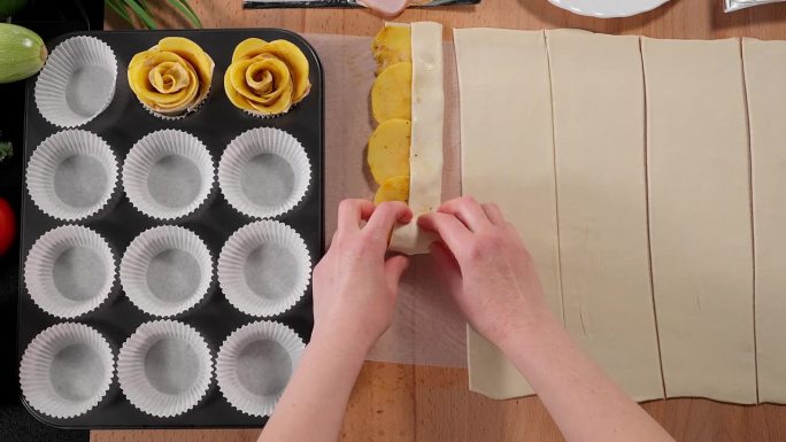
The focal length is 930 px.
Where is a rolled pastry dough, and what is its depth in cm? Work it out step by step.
Position in the image: (605, 206)
Endpoints: (587, 33), (636, 398)
Apparent span = √((636 - 587)² + (398 - 33)²) = 368 px
Physical span ≈ 32.0 cm
Depth = focal length × physical span / apparent span = 930 × 32.0 / 368 = 80.9 cm
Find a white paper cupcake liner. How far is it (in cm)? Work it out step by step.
Position in the image: (67, 370)
Endpoints: (30, 405), (102, 336)
Apparent span = √((102 - 30)² + (405 - 336)²) = 100 px
Physical span ≈ 8.4 cm
Depth = focal length × physical span / apparent span = 930 × 8.4 / 100 = 78.1 cm
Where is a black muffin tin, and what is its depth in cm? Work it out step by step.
Position in the image: (200, 222)
Endpoints: (124, 425), (221, 32)
Apparent span = √((221 - 124)² + (425 - 32)²) = 405 px
Physical span ≈ 34.2 cm
Depth = focal length × physical span / apparent span = 930 × 34.2 / 405 = 78.5 cm
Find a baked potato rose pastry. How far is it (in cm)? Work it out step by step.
Position in the image: (267, 76)
Endpoints: (224, 83), (308, 70)
Apparent span = √((308 - 224)² + (83 - 70)²) = 85 px
Physical span ≈ 6.9 cm
Depth = focal length × physical span / apparent span = 930 × 6.9 / 85 = 75.5 cm
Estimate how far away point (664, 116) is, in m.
0.81
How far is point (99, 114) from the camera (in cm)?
78.6
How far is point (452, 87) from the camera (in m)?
0.83
